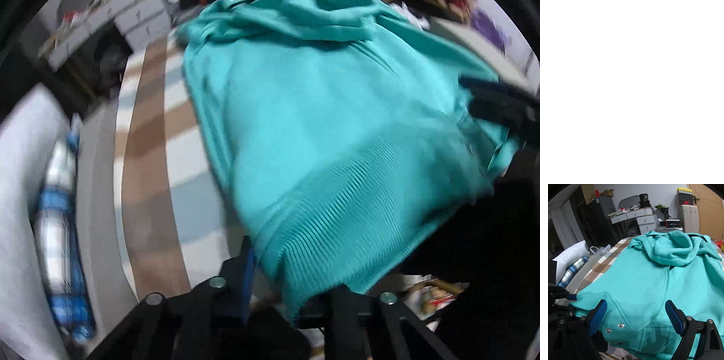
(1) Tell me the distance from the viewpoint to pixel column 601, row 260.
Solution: 45 centimeters
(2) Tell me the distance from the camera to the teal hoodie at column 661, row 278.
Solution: 21 centimeters
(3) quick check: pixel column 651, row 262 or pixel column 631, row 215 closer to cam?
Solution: pixel column 651, row 262
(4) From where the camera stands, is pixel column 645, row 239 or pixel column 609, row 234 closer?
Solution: pixel column 645, row 239
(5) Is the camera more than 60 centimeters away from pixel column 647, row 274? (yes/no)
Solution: no
